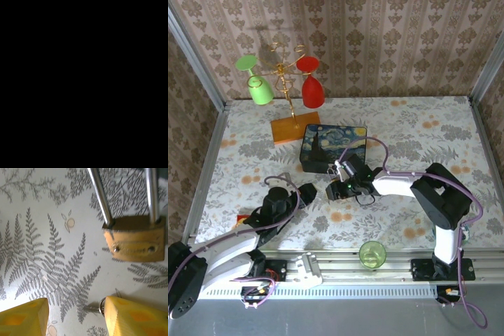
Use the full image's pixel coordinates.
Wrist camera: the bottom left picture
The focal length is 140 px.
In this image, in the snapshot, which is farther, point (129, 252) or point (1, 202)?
point (1, 202)

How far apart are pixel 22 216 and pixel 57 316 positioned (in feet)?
0.35

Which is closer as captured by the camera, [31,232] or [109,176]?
[109,176]

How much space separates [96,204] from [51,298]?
0.09 metres

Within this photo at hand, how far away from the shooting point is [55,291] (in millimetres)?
123

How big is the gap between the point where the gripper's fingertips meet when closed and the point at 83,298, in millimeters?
16

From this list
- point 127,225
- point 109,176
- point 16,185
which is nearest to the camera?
point 127,225

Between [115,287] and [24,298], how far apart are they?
3.95 inches

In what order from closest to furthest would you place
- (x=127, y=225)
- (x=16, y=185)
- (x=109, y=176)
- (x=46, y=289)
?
1. (x=127, y=225)
2. (x=109, y=176)
3. (x=46, y=289)
4. (x=16, y=185)

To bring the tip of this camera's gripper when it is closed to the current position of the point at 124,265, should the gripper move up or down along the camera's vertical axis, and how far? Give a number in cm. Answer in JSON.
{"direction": "up", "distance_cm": 2.6}

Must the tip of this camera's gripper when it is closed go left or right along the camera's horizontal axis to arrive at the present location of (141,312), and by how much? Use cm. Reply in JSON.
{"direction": "right", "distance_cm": 3.4}

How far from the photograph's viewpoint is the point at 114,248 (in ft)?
0.27

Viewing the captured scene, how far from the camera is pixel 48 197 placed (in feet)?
0.41

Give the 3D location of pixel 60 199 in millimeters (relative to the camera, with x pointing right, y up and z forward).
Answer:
(-21, 46, 119)

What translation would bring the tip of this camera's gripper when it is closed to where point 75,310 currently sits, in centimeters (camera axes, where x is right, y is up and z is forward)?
(-0.3, -1.3, 2.0)

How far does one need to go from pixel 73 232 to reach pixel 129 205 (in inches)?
1.84

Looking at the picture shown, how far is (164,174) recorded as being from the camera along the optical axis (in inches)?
3.22

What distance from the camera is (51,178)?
12.4cm

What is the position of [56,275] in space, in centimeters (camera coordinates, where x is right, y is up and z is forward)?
(-2.4, -2.2, 12.2)

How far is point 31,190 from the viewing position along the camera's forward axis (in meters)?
0.14

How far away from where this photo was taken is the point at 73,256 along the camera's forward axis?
0.371 ft

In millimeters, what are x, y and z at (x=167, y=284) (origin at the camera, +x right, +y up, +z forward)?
(49, -19, 83)

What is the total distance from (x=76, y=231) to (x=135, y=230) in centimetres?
5.6

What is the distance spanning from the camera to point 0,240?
0.16 metres

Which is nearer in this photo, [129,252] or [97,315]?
[129,252]

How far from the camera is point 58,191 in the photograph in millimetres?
120

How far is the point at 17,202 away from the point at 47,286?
3.87 inches
